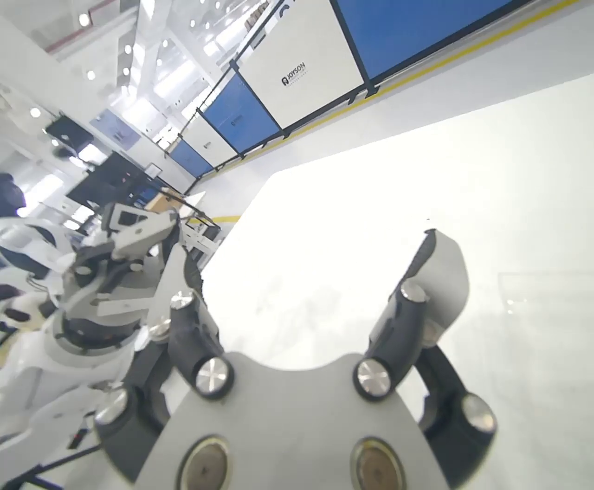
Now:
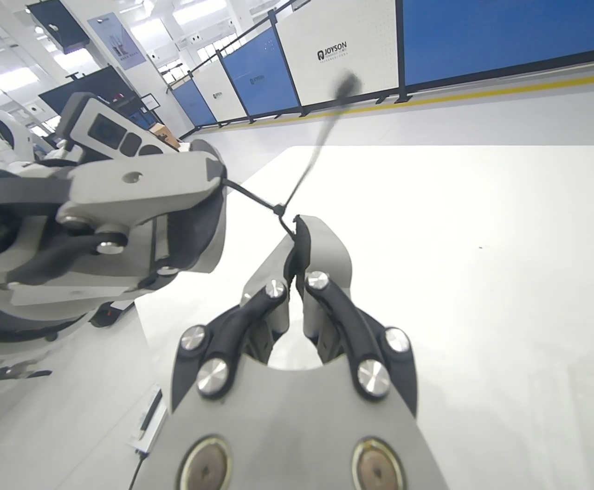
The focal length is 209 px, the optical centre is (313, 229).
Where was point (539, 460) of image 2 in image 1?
[488, 382]
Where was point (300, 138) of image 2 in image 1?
[288, 159]
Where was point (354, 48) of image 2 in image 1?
[312, 64]
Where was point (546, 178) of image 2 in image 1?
[472, 140]
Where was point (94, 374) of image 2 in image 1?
hidden
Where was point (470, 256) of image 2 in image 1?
[420, 228]
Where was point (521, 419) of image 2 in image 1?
[470, 352]
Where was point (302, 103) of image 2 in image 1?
[282, 126]
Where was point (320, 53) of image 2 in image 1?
[284, 79]
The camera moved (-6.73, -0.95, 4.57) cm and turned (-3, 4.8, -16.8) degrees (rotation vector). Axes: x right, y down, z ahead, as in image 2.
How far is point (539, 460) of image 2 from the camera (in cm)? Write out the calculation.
Same point in image 1: (488, 382)
Lens distortion: too large to triangulate
Depth by eye ≈ 13.5 cm
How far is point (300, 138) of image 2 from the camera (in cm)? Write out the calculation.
Same point in image 1: (288, 159)
Lens distortion: small
Corrected for the turn = (288, 159) rotated by (3, -4.8, 16.8) degrees = (293, 139)
Shift in x = 293 − 300 = -7 px, too small to triangulate
Depth by eye ≈ 244.3 cm
